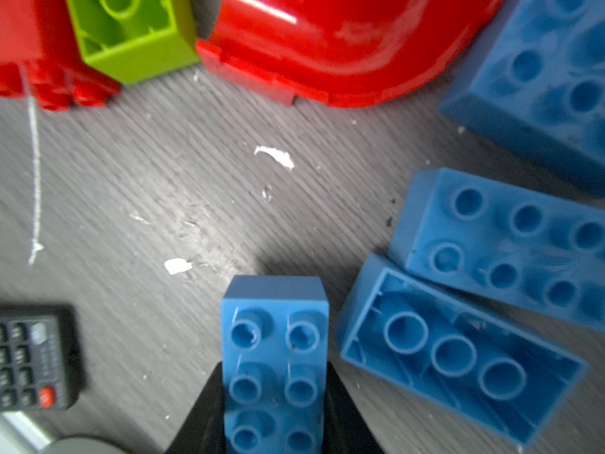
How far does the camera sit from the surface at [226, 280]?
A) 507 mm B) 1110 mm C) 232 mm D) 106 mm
D
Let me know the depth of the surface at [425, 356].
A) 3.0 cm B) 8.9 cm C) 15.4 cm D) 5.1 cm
B
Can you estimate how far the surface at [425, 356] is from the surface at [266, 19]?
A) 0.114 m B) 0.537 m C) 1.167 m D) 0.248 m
A
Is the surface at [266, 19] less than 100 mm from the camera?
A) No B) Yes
B
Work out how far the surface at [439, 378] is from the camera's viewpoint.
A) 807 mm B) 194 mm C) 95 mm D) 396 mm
C
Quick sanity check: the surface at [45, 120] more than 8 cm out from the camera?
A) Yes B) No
A
